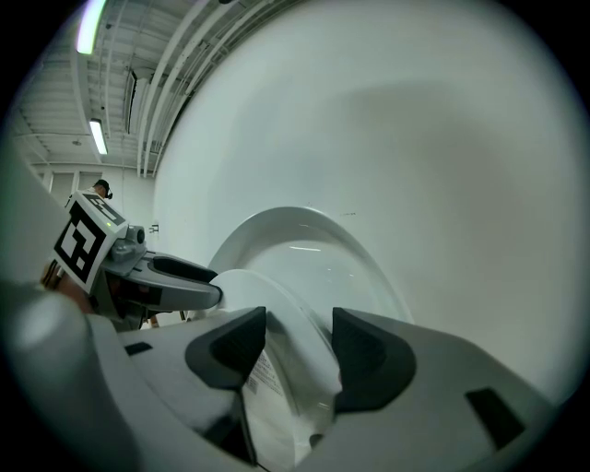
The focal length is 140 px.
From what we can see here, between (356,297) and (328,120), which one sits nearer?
(356,297)

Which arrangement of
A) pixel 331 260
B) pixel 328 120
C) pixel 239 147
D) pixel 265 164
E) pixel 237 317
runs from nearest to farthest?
pixel 237 317 → pixel 331 260 → pixel 328 120 → pixel 265 164 → pixel 239 147

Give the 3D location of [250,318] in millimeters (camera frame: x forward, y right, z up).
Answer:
(87, -33, -56)

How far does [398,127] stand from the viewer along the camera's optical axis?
139 mm

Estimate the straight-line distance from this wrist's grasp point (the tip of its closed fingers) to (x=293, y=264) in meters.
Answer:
0.079

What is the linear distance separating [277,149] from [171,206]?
1097 millimetres

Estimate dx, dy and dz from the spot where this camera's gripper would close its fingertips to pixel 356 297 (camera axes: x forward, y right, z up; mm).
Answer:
(23, 67, -7)

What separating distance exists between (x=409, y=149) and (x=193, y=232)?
714 mm

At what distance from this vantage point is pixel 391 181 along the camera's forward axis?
0.490ft

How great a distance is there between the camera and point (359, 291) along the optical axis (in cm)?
12.9

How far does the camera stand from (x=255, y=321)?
0.306ft

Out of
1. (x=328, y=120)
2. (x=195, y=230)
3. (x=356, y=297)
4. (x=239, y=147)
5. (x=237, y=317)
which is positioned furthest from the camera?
(x=195, y=230)

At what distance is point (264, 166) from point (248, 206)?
9.6cm

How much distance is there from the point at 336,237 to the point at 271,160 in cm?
22.0

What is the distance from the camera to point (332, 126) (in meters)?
0.194

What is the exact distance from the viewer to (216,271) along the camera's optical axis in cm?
22.9

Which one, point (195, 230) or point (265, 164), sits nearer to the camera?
point (265, 164)

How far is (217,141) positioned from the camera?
427mm

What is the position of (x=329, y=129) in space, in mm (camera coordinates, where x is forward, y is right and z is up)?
(197, 55, 184)

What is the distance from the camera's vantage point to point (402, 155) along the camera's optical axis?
0.460ft

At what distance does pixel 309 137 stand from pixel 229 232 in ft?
0.931

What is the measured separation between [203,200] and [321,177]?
0.476 m

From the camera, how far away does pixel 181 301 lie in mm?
105

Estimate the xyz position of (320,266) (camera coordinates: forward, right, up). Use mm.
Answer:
(162, 27, -34)

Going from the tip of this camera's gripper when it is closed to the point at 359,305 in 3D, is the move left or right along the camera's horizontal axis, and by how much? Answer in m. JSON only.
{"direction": "right", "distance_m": 0.070}

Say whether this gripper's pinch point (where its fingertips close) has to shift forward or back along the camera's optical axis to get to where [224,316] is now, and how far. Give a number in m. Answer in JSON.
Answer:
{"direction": "back", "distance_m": 0.027}

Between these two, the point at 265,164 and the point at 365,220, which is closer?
the point at 365,220
